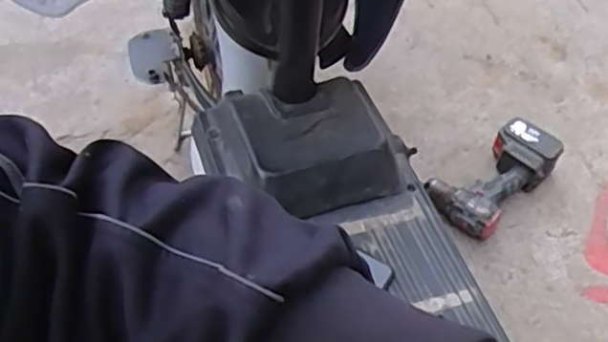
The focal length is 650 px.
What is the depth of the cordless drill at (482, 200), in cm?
116.9
